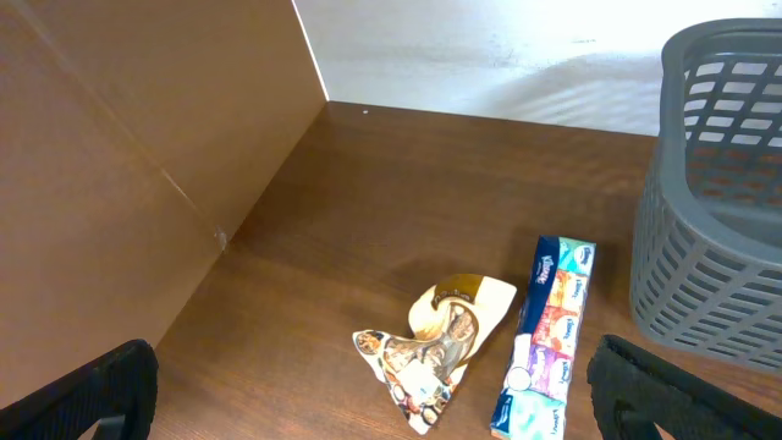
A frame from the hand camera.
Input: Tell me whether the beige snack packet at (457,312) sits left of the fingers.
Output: Nope.
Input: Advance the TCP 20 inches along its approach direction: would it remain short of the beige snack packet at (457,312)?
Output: Nope.
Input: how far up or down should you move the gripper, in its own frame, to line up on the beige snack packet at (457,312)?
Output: 10.4 inches down.
